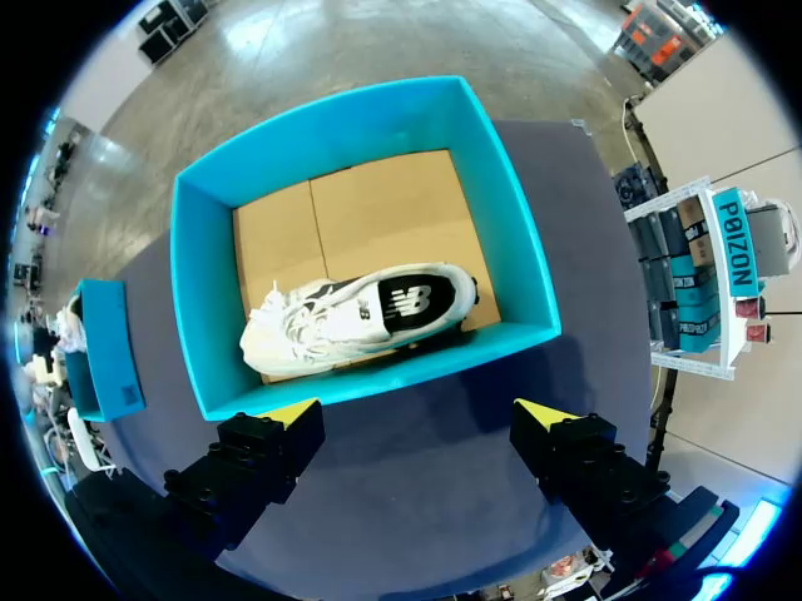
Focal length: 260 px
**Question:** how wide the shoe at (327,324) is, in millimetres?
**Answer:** 70 millimetres

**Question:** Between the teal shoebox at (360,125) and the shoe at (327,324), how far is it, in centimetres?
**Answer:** 23.7 centimetres

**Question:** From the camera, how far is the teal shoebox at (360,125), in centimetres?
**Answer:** 25.8 centimetres

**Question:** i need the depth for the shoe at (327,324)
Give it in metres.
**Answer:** 0.242 metres

